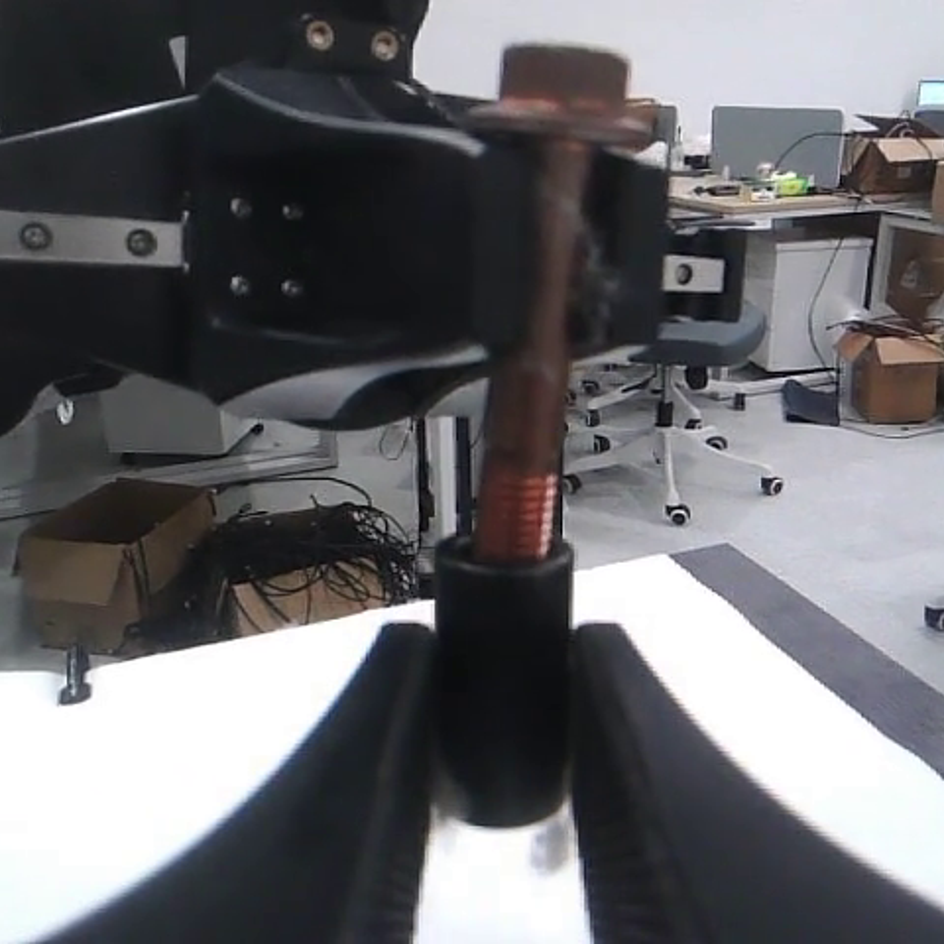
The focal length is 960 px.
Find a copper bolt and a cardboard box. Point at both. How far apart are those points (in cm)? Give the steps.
Copper bolt: at (563, 93), depth ≈ 9.9 cm
Cardboard box: at (895, 378), depth ≈ 322.2 cm
Gap in the image plane ≈ 131.6 cm
Depth gap = 322.2 - 9.9 = 312.3 cm
Distance = √(gap in the image plane² + depth gap²) = √(131.6² + 312.3²) = 338.9 cm
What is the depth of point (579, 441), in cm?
308.3
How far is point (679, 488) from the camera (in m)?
2.833
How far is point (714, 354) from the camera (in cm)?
255.0
